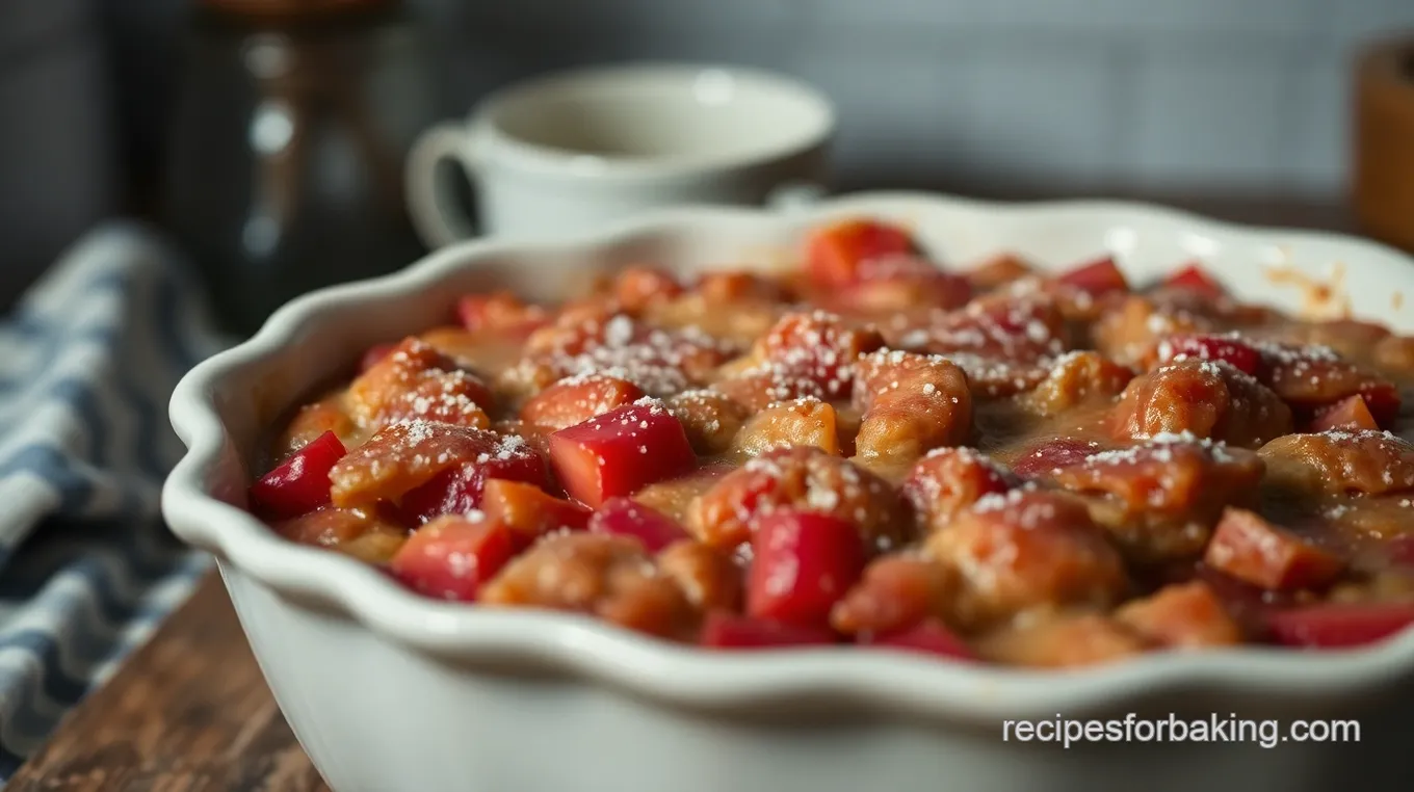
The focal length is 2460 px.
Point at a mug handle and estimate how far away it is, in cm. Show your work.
Position in the image: (436, 185)
Edge pixels: (435, 249), (440, 124)
Size in the image = √((440 − 435)² + (249 − 124)²) = 125 px
True size ≈ 3.6 cm
Depth = focal length × true size ÷ size in the image = 2460 × 3.6 ÷ 125 = 70.8 cm
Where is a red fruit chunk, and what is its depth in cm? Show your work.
Position in the image: (620, 453)
Edge pixels: (554, 469), (686, 438)
Size in the image = √((686 − 554)² + (469 − 438)²) = 136 px
True size ≈ 2.5 cm
Depth = focal length × true size ÷ size in the image = 2460 × 2.5 ÷ 136 = 45.2 cm
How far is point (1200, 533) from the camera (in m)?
0.42
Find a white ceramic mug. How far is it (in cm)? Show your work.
Position in the image: (620, 149)
Edge pixels: (408, 179), (832, 119)
Size in the image = √((832 − 408)² + (179 − 119)²) = 428 px
True size ≈ 12.4 cm
Depth = focal length × true size ÷ size in the image = 2460 × 12.4 ÷ 428 = 71.3 cm
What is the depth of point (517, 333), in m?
0.54
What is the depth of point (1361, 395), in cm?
48.2
